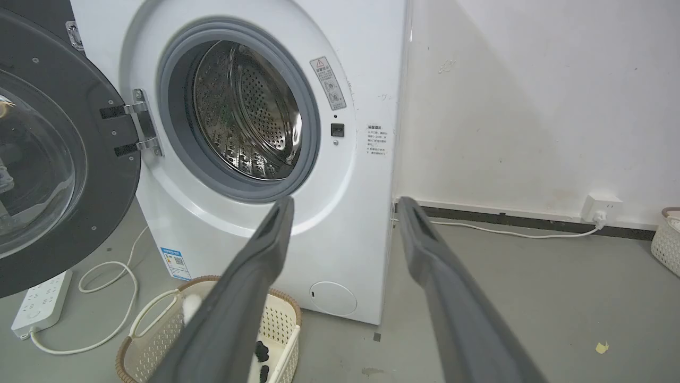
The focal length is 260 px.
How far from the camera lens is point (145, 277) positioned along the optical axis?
2.576ft

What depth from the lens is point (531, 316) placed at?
64.1cm

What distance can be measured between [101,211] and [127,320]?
0.342 m

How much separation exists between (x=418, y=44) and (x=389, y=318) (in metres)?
0.779

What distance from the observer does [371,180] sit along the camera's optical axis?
0.435m

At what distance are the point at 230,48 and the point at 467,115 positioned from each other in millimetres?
710

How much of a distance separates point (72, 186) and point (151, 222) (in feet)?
0.740

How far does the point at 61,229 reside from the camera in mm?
452

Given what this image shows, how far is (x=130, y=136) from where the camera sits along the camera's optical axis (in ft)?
1.646

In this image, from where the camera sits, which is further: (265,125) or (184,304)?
(265,125)

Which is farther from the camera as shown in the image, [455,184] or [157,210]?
[455,184]

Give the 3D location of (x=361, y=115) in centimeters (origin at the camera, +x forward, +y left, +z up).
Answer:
(39.3, -3.3, 11.0)

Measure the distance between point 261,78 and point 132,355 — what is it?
27.40 inches

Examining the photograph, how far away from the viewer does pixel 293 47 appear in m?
0.391

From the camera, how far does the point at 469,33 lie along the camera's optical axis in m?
0.733

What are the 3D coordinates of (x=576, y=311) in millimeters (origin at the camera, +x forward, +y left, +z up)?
(642, -607, -316)

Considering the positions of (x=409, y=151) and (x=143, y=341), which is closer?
(x=143, y=341)

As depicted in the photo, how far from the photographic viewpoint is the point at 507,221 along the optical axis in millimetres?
959

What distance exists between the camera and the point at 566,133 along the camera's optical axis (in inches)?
31.02

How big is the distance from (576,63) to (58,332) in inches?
61.41

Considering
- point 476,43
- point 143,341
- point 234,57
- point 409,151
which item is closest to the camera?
point 143,341

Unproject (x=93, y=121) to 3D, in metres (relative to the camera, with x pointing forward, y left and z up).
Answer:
(0.448, 0.440, 0.121)

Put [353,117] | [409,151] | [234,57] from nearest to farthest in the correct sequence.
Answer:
[353,117] → [234,57] → [409,151]
